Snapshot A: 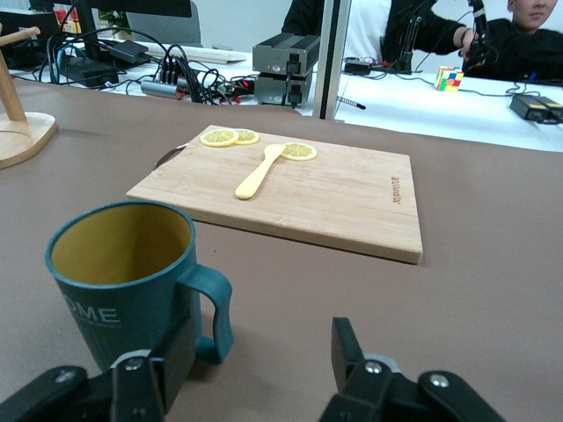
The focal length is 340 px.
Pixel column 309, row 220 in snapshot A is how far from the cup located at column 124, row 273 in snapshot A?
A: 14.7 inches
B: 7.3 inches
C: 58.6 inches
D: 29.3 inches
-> B
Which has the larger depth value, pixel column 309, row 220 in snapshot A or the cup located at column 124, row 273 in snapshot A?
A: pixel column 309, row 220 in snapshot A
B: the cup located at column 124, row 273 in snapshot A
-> A
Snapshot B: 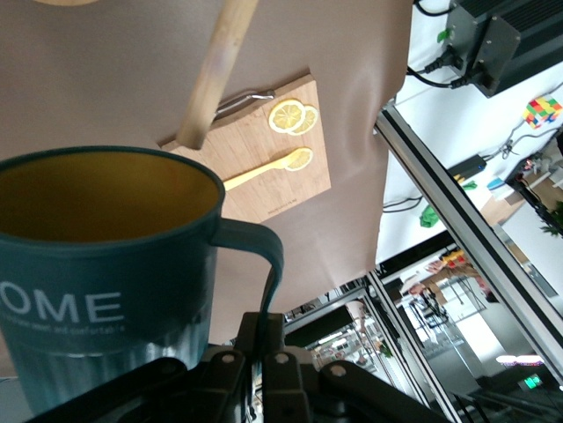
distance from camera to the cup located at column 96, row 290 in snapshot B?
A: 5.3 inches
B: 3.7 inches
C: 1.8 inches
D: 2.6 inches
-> B
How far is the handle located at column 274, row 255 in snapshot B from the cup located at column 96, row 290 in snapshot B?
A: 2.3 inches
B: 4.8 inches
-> A
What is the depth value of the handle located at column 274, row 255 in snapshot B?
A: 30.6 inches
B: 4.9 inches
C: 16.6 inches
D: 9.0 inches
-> B
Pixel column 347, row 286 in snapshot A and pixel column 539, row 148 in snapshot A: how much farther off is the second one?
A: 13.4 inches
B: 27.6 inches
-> A
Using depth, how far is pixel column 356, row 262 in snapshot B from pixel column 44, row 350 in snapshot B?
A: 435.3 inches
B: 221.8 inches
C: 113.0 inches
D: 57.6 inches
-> D
